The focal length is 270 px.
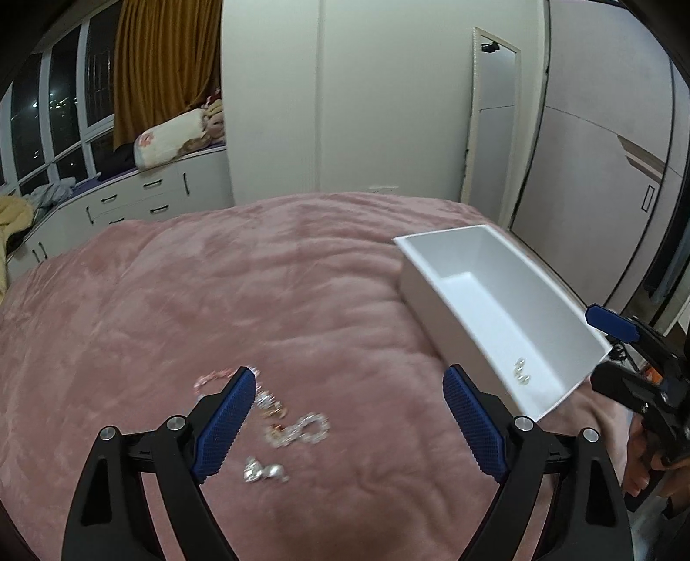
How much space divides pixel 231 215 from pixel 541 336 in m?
0.687

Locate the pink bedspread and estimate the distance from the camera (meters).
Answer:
(213, 281), 0.421 meters

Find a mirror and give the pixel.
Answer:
[493,119]

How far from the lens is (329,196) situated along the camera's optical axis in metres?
0.653

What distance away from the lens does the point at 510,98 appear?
1.076 m

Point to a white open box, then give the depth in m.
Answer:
(496, 311), 0.381 m

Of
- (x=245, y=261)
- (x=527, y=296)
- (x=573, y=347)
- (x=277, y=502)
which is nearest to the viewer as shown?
(x=277, y=502)

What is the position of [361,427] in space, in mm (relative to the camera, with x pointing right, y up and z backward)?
(18, -156, -255)

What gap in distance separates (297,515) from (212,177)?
59.45 inches

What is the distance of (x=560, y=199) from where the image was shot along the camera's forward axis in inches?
46.03

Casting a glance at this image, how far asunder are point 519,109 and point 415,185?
88.4cm

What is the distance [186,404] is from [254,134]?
3.407 feet

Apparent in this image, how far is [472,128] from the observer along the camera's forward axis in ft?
3.777

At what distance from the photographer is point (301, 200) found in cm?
64.4

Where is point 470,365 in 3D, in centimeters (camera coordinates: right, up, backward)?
(13.3, -8.8, -24.9)

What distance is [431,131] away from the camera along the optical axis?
1187 mm

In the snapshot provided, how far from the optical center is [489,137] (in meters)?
1.298

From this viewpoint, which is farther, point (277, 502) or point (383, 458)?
point (383, 458)

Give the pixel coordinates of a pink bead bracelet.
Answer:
(213,376)

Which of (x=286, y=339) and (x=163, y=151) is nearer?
(x=286, y=339)

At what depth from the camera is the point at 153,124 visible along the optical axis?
4.194 feet
